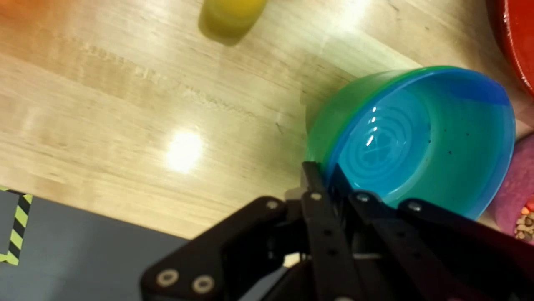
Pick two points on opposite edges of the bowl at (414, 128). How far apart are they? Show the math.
True size ≈ 11.9 cm
Edge pixels: (315, 120), (512, 150)
Apparent size = √((512 − 315)² + (150 − 120)²) = 199 px
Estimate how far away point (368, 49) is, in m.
0.206
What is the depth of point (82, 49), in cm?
18.6
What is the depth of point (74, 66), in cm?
19.0
